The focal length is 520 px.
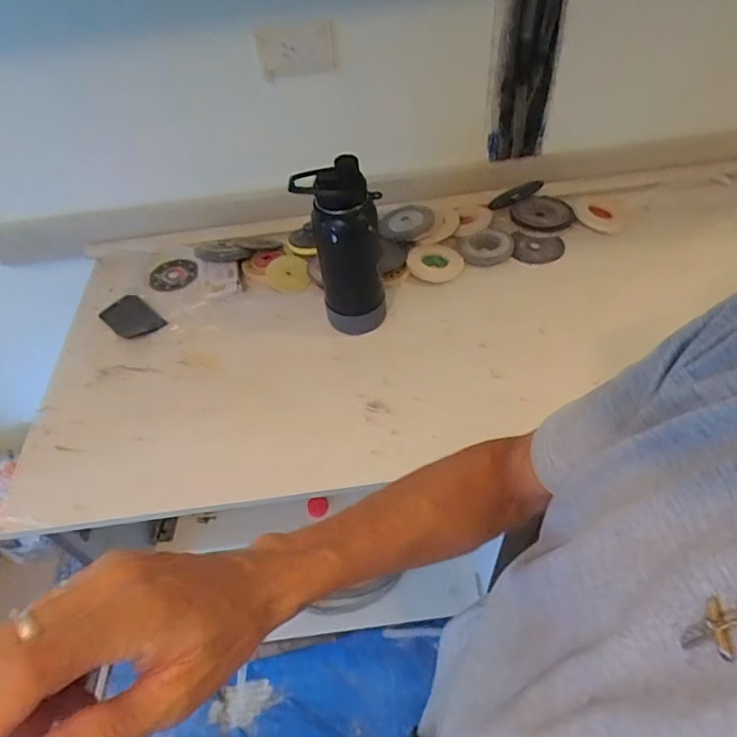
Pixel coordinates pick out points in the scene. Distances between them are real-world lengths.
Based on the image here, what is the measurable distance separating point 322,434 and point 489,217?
22.49 inches

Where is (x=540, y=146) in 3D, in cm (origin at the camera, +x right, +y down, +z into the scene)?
(34.9, -45.0, 104.5)

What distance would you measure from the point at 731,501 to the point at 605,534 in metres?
0.076

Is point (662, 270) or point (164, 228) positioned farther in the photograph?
point (164, 228)

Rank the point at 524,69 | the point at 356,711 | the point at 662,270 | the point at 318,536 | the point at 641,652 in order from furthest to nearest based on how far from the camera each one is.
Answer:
the point at 356,711 → the point at 524,69 → the point at 662,270 → the point at 318,536 → the point at 641,652

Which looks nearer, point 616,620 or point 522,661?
point 616,620

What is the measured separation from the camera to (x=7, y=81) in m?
0.702

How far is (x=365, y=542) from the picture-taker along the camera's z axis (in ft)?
1.075

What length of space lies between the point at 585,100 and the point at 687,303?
0.495 metres

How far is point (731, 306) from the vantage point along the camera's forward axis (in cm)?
26.8

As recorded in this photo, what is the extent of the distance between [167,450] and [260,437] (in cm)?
12.3

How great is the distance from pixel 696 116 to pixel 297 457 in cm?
107.4

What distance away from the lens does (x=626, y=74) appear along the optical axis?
1.003 metres

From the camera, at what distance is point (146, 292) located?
915mm

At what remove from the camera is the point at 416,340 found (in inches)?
31.28

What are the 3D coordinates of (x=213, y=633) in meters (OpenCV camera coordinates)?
(-0.069, 0.119, 0.232)

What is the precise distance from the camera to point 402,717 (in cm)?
122.2

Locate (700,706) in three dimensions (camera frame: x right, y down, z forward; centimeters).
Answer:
(10.9, 11.1, 17.0)

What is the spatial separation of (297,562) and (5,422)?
151.8 cm

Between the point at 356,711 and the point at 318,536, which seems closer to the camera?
the point at 318,536

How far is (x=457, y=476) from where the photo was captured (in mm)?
384

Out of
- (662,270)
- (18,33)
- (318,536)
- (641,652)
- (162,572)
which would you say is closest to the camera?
(641,652)

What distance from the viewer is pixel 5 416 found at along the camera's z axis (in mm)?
1434
